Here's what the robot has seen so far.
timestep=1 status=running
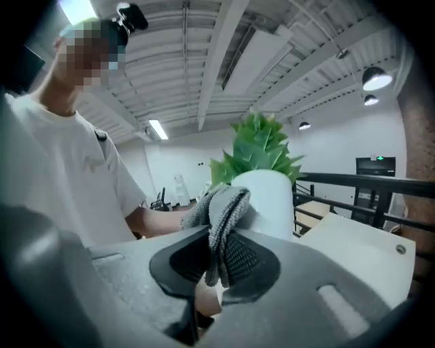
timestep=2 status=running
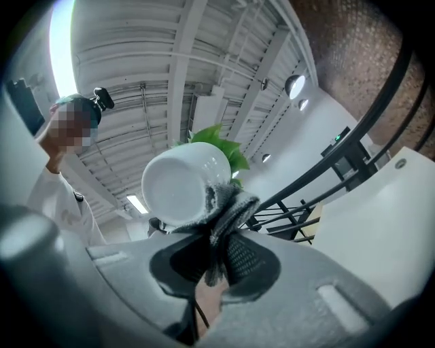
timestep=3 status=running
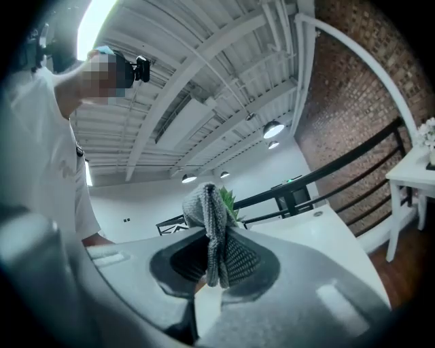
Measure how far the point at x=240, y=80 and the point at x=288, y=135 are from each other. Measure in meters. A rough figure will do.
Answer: Best guess: 4.5m.
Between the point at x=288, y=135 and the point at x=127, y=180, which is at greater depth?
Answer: It would be the point at x=288, y=135.
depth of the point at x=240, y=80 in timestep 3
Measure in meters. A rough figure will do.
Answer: Maybe 1.6m.
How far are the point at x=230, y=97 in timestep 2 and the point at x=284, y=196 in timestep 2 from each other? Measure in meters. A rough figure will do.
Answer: About 2.3m apart.
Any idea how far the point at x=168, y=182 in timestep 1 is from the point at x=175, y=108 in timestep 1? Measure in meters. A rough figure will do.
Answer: It's about 2.5m.
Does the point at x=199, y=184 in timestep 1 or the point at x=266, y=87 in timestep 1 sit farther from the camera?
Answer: It would be the point at x=199, y=184 in timestep 1.
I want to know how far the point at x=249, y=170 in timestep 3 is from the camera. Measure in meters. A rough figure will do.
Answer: Close to 5.9m.
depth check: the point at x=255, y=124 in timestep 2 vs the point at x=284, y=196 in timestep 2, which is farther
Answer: The point at x=255, y=124 in timestep 2, by depth.
